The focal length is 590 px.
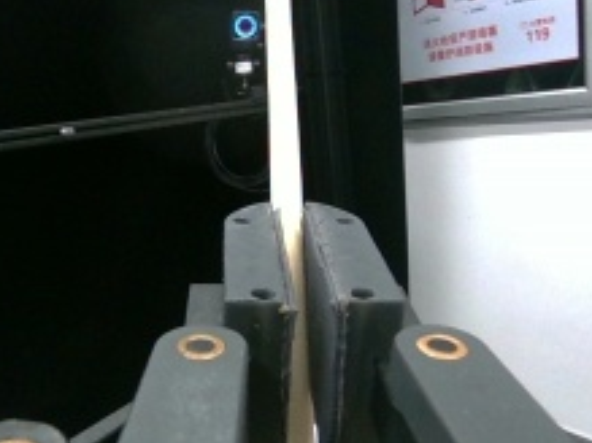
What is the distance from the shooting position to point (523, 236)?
1.612 meters

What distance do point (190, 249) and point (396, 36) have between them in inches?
29.44

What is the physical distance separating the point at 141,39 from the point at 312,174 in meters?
0.584

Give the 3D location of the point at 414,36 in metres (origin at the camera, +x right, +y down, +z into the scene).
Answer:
(0.328, -0.521, 1.682)

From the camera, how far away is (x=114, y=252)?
1359 mm

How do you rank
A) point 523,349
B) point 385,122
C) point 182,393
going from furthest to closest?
1. point 523,349
2. point 385,122
3. point 182,393

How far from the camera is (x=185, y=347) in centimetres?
6.9

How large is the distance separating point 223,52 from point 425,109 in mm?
606

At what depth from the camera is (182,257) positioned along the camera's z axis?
149.6 cm

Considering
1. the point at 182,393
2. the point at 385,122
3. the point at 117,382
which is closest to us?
the point at 182,393

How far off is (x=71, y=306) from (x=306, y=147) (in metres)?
0.749

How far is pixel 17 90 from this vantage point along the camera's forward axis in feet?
3.826

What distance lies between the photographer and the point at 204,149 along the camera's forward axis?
59.11 inches

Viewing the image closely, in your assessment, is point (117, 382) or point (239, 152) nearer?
point (117, 382)

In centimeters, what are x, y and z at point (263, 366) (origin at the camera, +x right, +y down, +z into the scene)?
(-0.5, 1.9, 7.9)

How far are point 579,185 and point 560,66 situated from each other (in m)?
0.286

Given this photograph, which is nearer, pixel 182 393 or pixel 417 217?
pixel 182 393

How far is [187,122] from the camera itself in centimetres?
143.0

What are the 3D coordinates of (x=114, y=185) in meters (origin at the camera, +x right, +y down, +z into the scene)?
(-0.425, -0.085, 1.340)

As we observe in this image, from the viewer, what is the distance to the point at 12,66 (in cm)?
115.5

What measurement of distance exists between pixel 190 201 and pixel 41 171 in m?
0.394

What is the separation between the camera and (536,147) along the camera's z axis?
5.007 ft

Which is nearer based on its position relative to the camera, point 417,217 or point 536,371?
point 536,371
